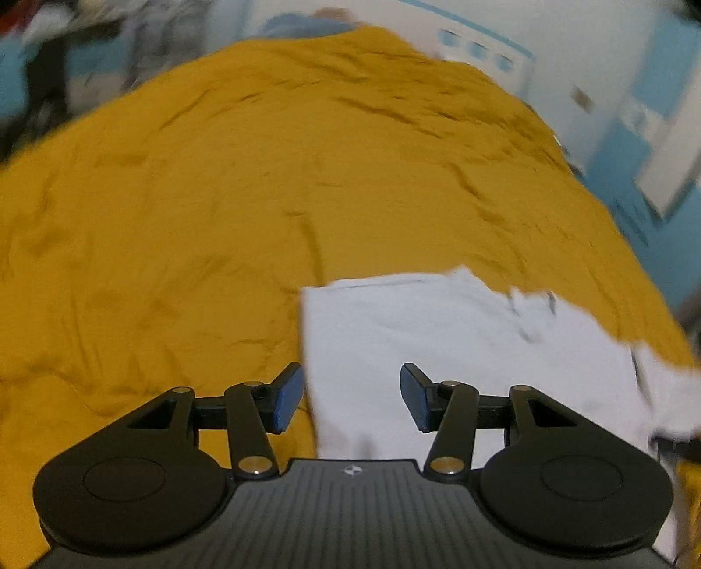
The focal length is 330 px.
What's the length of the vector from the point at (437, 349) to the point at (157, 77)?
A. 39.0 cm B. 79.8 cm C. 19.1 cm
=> B
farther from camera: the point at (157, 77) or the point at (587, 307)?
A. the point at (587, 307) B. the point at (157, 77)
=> B
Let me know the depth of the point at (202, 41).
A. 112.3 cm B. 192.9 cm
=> A
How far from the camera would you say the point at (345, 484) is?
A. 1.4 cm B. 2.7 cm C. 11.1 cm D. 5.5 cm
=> D
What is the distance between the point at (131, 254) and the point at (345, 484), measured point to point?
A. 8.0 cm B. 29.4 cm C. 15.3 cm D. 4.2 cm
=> B
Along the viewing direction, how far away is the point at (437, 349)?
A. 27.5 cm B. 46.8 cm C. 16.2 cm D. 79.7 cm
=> A
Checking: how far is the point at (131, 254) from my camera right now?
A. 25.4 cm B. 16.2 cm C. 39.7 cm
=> A
